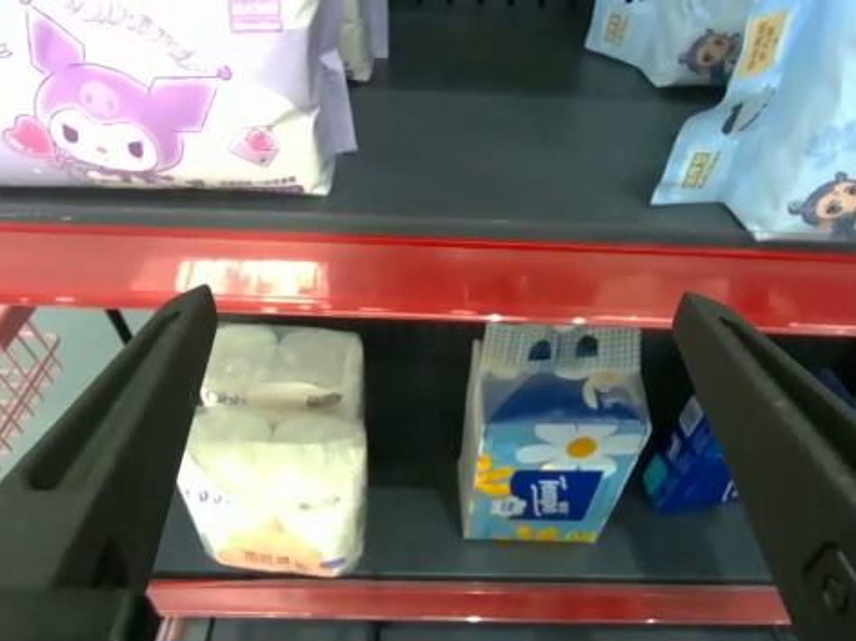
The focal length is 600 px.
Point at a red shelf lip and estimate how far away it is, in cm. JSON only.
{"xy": [293, 273], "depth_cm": 29.1}
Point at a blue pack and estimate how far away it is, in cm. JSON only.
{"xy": [835, 147], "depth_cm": 24.2}
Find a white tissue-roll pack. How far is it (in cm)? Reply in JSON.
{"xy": [269, 474], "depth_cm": 50.9}
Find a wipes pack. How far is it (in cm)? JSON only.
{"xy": [164, 93], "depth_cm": 24.9}
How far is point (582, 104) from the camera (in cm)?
37.8
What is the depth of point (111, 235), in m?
0.288
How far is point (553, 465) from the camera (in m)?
0.520
